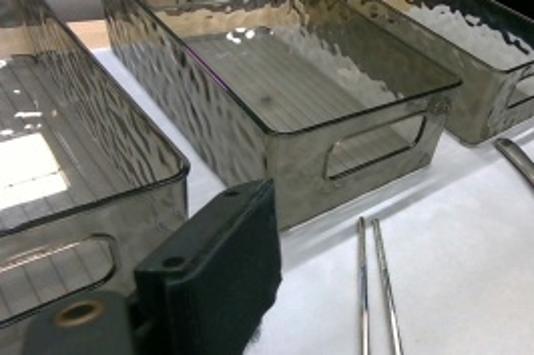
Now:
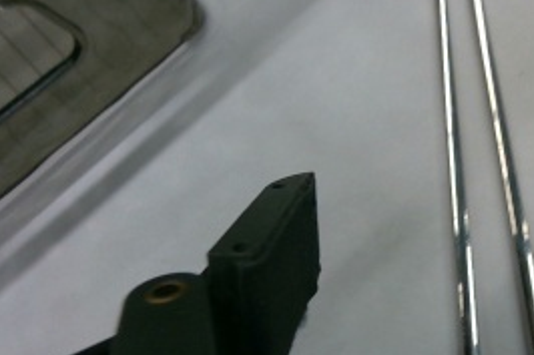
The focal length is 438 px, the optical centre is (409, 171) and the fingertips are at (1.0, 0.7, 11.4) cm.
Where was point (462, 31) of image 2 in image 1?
[378, 306]
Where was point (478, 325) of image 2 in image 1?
out of view
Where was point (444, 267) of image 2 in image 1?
out of view
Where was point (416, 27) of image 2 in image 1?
[345, 301]
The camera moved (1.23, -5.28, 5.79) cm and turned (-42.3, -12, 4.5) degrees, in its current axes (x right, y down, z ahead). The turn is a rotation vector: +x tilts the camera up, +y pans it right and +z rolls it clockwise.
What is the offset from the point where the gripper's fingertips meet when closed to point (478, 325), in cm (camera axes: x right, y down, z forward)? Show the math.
Same point in image 1: out of view, so can't triangulate
Depth ~ 15.6 cm
Right of the camera = (x - centre x) * depth / focal length = (478 - 409) * 15.6 / 438 = 2.5 cm
Down from the camera = (y - centre y) * depth / focal length = (325 - 171) * 15.6 / 438 = 5.5 cm
From the fingertips = (right, down, depth) - fingertips = (2.5, 5.5, 15.6) - (1.0, 0.7, 11.4) = (1.5, 4.8, 4.2) cm
Between the fingers? no
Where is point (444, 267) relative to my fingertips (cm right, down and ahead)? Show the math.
Same point in image 1: out of view, so can't triangulate
Depth ~ 15.9 cm
Right of the camera = (x - centre x) * depth / focal length = (444 - 409) * 15.9 / 438 = 1.3 cm
Down from the camera = (y - centre y) * depth / focal length = (267 - 171) * 15.9 / 438 = 3.5 cm
From the fingertips = (right, down, depth) - fingertips = (1.3, 3.5, 15.9) - (1.0, 0.7, 11.4) = (0.3, 2.8, 4.5) cm
Between the fingers? no
